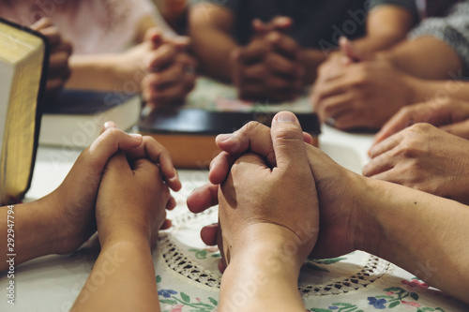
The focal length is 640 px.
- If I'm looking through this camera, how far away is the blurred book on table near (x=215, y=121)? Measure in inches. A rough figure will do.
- The depth of the blurred book on table near (x=215, y=121) is 30 inches.
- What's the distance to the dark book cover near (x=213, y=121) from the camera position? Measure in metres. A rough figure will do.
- In camera coordinates, the dark book cover near (x=213, y=121) has a depth of 0.77 metres.
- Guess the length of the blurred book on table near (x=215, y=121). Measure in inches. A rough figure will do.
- The real-world length of the blurred book on table near (x=215, y=121) comes to approximately 8 inches.
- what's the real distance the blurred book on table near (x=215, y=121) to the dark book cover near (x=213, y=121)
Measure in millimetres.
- The segment joining the blurred book on table near (x=215, y=121) and the dark book cover near (x=213, y=121) has a length of 2 millimetres.
